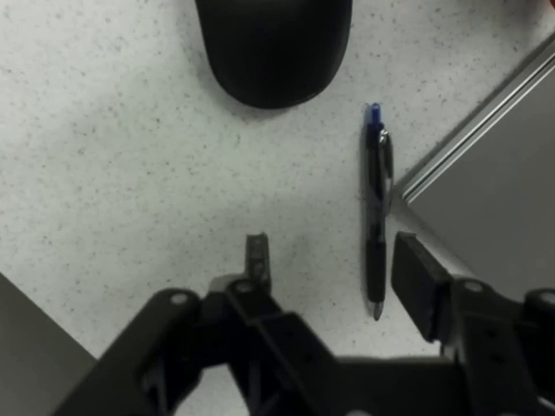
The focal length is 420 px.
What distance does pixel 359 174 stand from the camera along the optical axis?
229 mm

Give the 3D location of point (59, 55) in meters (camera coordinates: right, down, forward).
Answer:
(-0.090, -0.063, 0.170)

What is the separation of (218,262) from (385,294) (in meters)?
0.108

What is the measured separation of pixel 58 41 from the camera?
16.8 centimetres

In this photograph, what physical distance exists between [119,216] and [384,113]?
14.2cm

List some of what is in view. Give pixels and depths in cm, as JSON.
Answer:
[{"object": "closed grey laptop", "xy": [533, 151], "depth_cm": 23.5}, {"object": "black computer mouse", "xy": [278, 52], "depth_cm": 16.9}]

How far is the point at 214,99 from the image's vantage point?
0.632ft

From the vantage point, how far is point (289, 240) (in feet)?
0.781

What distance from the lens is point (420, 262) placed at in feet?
0.476

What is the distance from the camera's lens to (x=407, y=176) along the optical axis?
23.7 cm

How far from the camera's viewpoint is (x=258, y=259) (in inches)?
5.59

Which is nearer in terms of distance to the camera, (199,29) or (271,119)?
(199,29)

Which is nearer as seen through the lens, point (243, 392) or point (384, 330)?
point (243, 392)

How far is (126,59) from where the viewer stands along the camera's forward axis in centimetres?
17.7

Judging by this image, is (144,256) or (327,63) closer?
(327,63)

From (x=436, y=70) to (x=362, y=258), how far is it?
11.0cm

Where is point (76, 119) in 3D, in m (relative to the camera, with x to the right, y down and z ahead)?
(-0.089, -0.039, 0.183)

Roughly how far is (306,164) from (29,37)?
13.4 cm
